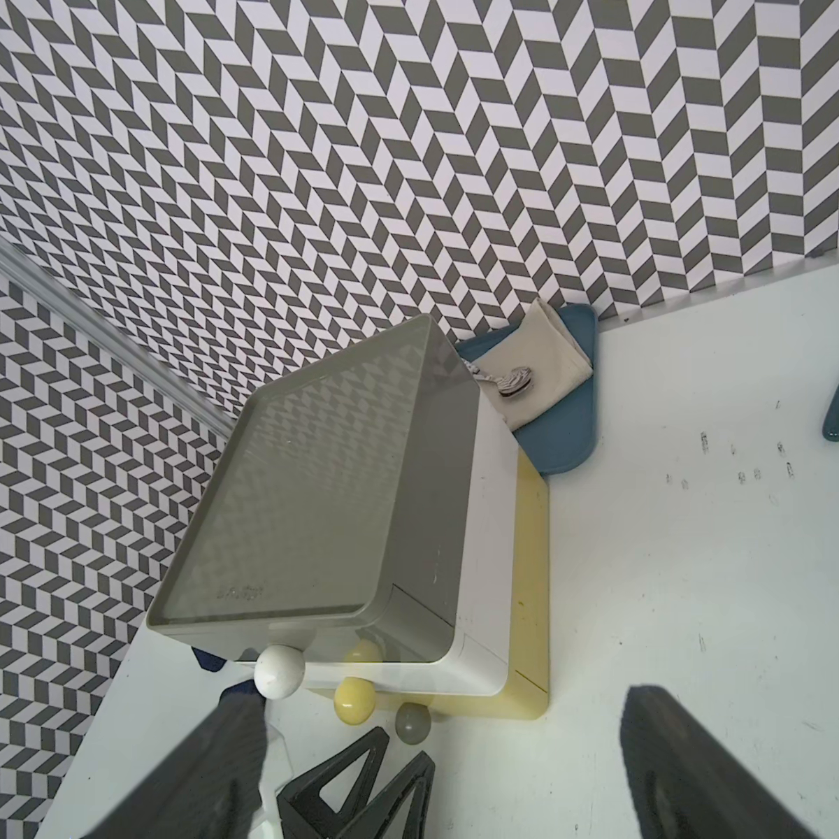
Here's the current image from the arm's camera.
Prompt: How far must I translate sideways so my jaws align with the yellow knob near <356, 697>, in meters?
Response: With respect to the gripper tips, the lateral displacement of the yellow knob near <356, 697> is 0.037 meters left.

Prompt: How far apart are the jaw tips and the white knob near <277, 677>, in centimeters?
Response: From the end effector fingertips to the white knob near <277, 677> it is 19.6 centimeters.

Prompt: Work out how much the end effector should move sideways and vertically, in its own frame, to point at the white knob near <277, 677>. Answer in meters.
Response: The alignment correction needed for the white knob near <277, 677> in the tool frame is 0.076 meters left and 0.140 meters down.

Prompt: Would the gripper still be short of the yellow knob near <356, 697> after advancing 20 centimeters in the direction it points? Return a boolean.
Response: false

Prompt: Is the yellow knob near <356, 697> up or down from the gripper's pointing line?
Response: For pointing at the yellow knob near <356, 697>, the required vertical shift in the gripper's frame is down.

